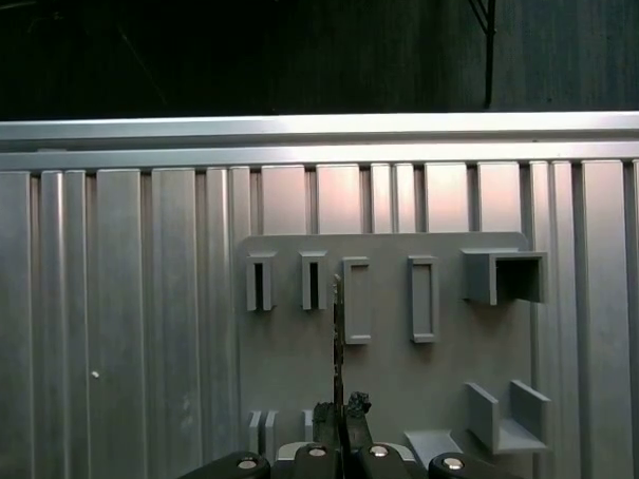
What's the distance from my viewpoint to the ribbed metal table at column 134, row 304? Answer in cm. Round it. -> About 29 centimetres.
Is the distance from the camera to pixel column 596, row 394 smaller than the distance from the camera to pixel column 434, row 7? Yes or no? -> yes
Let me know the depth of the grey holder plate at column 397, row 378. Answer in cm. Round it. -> Estimated at 29 centimetres.
